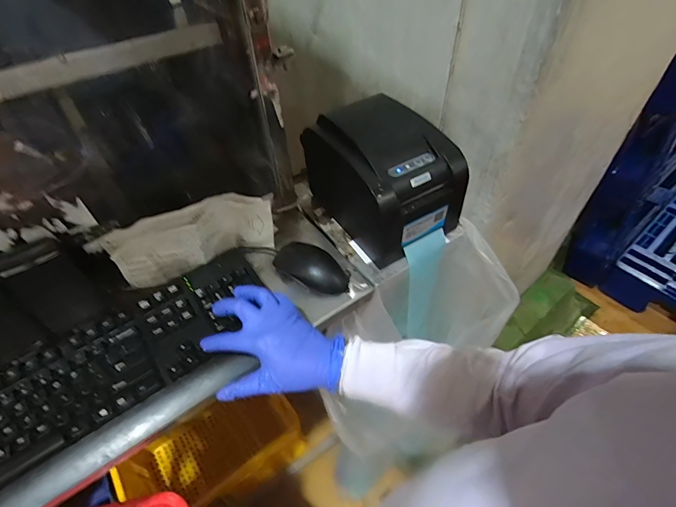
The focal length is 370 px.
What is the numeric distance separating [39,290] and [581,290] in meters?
1.962

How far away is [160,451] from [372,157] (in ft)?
4.648

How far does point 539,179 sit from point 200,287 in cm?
105.1

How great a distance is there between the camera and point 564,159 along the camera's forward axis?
3.441ft

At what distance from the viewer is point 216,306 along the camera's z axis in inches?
16.92

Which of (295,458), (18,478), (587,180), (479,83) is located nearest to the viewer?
(18,478)

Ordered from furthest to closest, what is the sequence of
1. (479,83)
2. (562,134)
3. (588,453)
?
1. (562,134)
2. (479,83)
3. (588,453)

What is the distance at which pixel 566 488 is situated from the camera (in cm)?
19.2

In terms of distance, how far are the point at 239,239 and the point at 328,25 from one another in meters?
0.509

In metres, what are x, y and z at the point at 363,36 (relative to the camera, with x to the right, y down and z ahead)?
(0.048, -0.411, 0.706)

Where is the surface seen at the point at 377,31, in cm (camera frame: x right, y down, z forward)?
(7.2, -40.1, 67.4)

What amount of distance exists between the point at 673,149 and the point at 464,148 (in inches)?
49.61

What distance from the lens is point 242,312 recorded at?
1.349ft

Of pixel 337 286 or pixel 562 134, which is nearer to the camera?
pixel 337 286

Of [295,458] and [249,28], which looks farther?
[295,458]

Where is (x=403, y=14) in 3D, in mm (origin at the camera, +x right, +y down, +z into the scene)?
(107, -391, 612)

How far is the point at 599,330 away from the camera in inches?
64.80

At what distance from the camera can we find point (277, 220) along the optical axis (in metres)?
0.589

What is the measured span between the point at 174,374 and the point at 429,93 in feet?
1.962

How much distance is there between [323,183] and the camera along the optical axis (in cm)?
58.9

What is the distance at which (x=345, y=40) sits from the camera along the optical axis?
0.747m

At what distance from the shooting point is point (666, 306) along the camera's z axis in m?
1.581

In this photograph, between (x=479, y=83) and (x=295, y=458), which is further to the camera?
(x=295, y=458)
